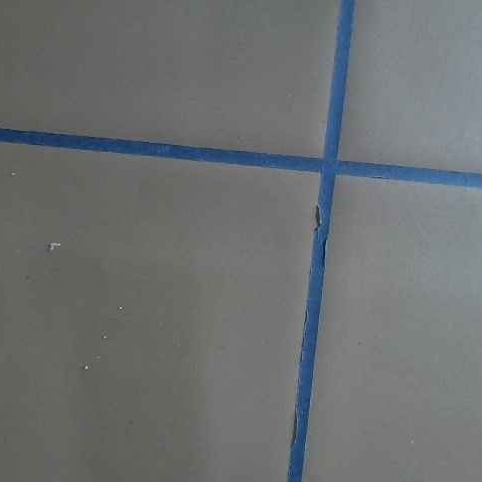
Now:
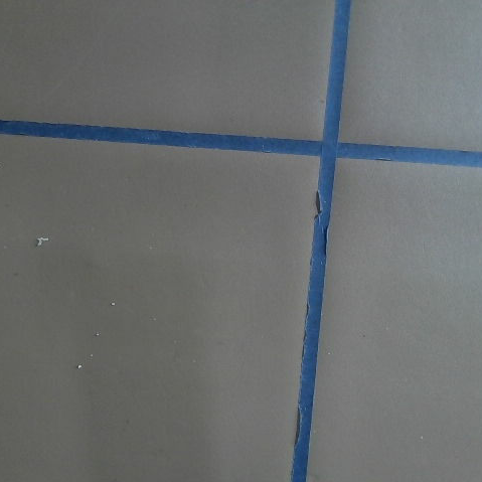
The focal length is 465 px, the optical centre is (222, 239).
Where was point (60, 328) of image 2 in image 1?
[69, 330]
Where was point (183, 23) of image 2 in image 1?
[195, 45]
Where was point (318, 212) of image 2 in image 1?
[318, 225]
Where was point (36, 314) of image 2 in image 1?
[46, 316]
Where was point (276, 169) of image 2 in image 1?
[279, 184]
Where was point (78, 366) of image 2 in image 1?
[85, 367]
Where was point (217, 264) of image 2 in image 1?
[221, 272]
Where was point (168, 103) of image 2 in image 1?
[179, 119]
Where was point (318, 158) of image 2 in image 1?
[318, 174]
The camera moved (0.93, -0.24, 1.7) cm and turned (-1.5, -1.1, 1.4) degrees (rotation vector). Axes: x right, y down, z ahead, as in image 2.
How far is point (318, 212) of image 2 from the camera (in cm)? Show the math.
Match in image 1: (318, 225)
Lens distortion: small
With the camera's turn undone = (318, 225) rotated by (1.5, 1.1, -1.4) degrees = (327, 210)
Parallax in x = 327 - 318 = 9 px, too small to triangulate
Estimated depth ≈ 31.5 cm
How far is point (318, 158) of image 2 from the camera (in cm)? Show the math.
Match in image 1: (318, 174)
Lens distortion: small
With the camera's turn undone = (318, 174) rotated by (1.5, 1.1, -1.4) degrees = (326, 159)
Parallax in x = 326 - 318 = 8 px, too small to triangulate
Estimated depth ≈ 31.3 cm
